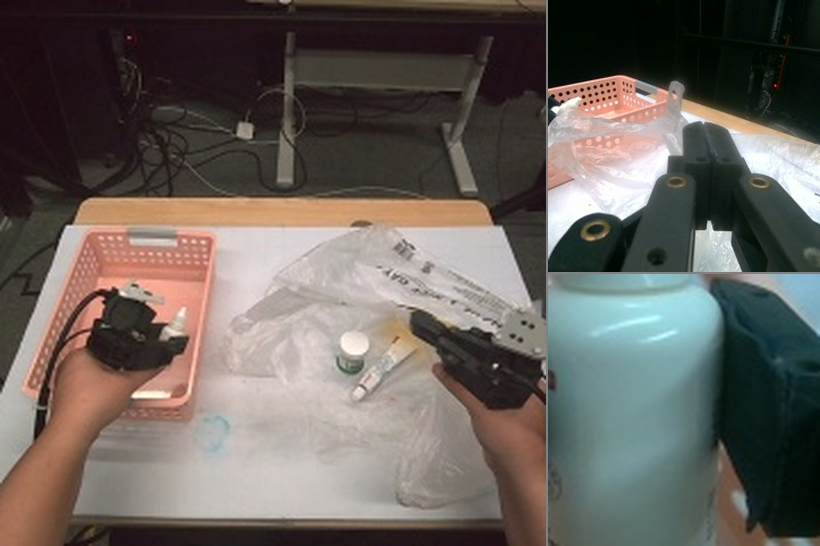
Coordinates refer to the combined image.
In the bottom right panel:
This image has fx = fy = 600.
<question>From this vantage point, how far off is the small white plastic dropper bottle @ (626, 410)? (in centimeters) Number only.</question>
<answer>7.7</answer>
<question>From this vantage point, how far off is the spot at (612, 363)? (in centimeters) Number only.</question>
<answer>7.4</answer>
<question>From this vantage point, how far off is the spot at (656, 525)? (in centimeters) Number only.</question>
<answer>9.2</answer>
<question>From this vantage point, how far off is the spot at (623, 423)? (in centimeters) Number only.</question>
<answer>7.9</answer>
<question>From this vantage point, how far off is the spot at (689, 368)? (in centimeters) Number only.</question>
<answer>7.8</answer>
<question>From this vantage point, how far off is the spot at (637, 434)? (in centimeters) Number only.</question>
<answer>8.0</answer>
